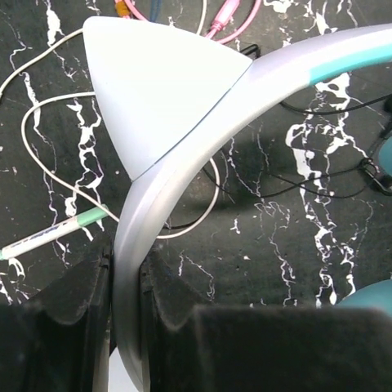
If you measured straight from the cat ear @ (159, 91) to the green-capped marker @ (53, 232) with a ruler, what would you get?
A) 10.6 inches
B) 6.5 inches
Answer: A
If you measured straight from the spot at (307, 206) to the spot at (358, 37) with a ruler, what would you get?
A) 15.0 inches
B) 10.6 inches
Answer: B
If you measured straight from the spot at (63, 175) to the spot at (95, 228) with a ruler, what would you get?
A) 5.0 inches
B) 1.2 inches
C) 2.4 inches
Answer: C
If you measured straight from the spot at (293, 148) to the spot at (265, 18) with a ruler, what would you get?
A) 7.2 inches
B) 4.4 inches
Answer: B
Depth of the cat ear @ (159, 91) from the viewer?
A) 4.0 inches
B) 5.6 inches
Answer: A
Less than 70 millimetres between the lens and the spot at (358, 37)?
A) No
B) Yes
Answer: A
